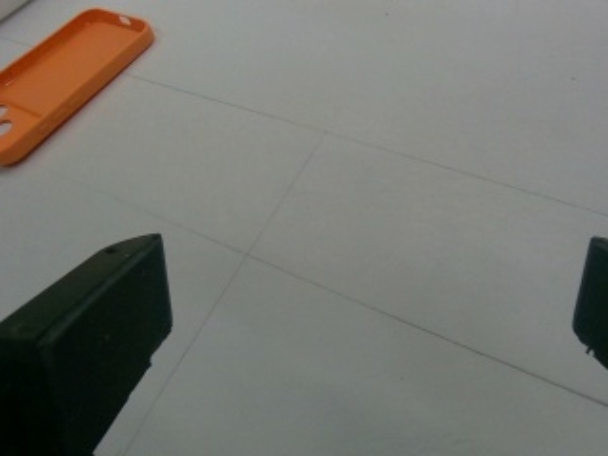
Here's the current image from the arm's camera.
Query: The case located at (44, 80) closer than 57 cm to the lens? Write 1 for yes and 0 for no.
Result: 1
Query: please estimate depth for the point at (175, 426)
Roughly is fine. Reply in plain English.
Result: Close to 18 cm.
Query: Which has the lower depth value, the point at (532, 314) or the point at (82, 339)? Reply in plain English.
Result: The point at (82, 339), by the look of it.
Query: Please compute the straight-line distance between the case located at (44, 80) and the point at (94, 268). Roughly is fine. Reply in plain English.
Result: Best guess: 31 cm.
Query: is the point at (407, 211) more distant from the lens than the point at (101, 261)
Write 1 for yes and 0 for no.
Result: 1
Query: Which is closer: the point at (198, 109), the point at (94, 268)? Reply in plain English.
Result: Looks like the point at (94, 268).
